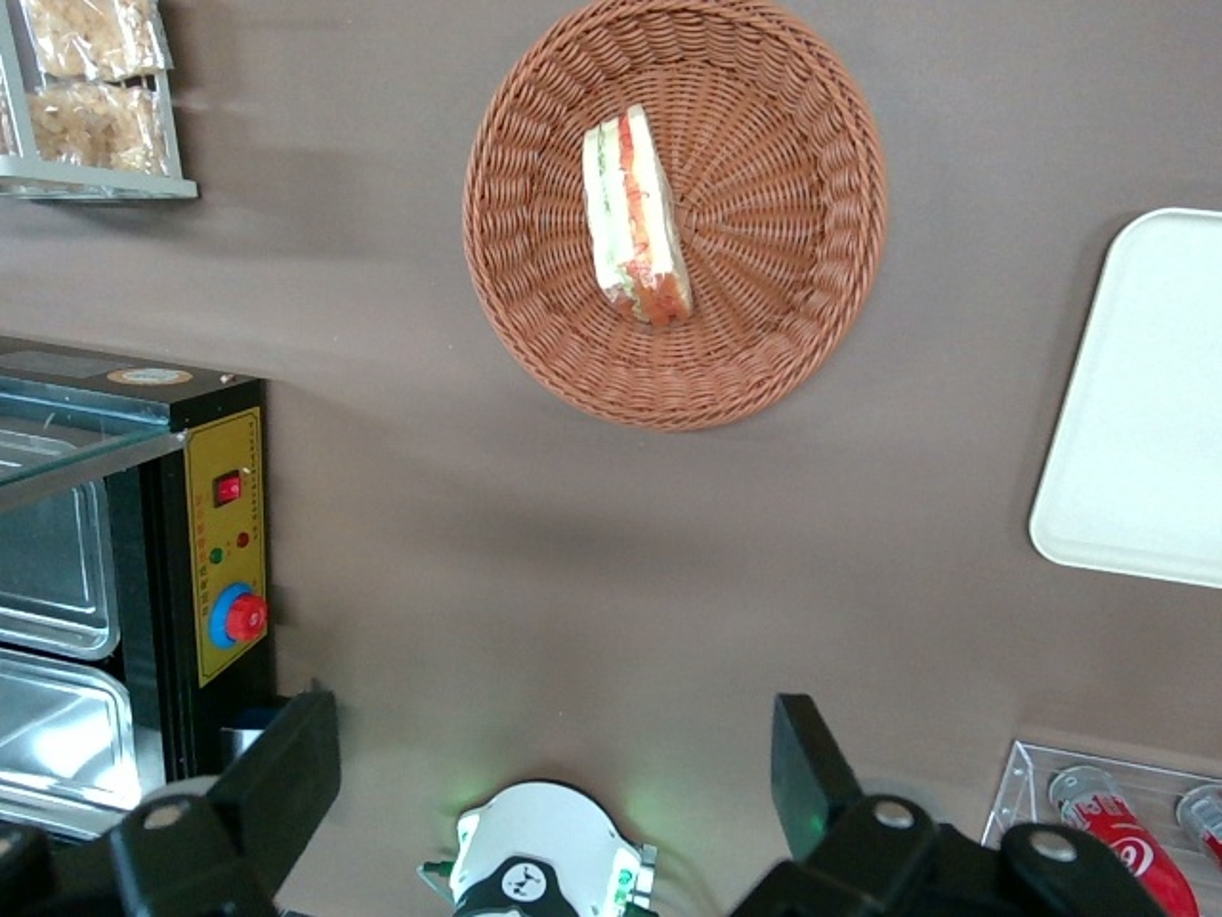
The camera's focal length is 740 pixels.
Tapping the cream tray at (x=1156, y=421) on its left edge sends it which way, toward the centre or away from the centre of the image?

Away from the centre.

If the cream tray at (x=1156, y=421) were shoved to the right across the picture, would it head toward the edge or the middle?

The edge.

